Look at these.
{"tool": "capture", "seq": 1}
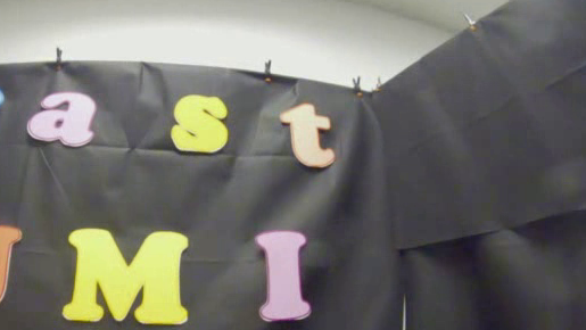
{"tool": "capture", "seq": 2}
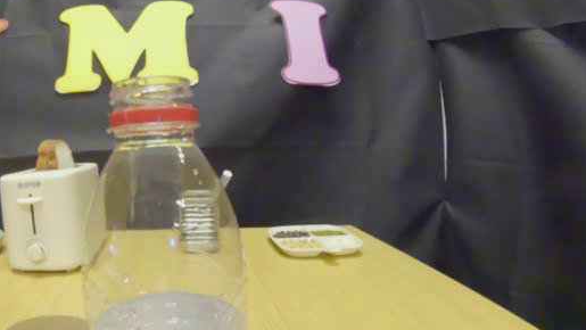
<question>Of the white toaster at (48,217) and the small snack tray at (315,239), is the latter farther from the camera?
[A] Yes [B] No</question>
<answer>[A]</answer>
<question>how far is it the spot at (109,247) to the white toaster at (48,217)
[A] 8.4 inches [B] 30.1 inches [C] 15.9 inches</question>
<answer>[C]</answer>
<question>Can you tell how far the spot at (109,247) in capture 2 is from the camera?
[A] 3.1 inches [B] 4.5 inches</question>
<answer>[B]</answer>
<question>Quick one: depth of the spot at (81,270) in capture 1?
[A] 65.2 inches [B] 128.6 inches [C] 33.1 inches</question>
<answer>[C]</answer>
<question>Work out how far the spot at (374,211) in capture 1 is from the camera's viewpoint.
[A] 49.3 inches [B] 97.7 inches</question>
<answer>[A]</answer>
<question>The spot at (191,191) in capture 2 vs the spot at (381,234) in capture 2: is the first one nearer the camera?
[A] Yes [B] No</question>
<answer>[A]</answer>
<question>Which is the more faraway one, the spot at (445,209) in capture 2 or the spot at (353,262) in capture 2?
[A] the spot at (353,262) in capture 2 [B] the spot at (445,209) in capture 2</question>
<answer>[B]</answer>
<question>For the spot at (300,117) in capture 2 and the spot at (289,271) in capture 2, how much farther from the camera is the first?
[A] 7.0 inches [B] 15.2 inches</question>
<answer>[B]</answer>
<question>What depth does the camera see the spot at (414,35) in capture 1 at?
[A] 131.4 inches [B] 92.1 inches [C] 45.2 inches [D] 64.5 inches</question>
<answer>[B]</answer>
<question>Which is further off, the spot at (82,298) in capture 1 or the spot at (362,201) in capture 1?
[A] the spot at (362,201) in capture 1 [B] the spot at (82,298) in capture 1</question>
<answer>[A]</answer>
